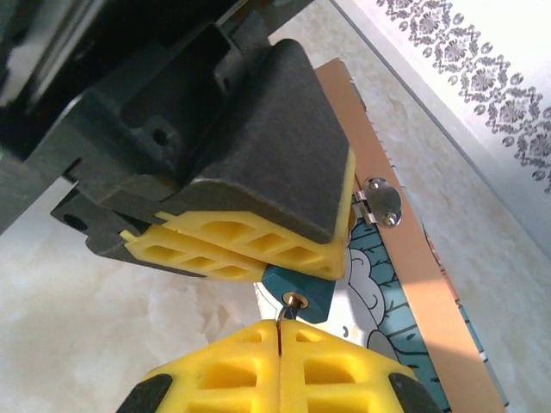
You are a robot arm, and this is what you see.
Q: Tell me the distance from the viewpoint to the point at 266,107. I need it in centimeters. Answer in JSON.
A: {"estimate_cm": 7.2}
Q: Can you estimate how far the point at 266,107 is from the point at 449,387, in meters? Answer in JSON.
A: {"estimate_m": 0.098}
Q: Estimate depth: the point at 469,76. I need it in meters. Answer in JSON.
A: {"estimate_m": 0.484}
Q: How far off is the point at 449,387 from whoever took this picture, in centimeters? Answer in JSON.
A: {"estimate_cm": 10.1}
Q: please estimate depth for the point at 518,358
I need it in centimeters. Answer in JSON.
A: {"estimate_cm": 31.0}
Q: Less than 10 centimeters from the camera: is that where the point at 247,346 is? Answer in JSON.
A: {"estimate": true}
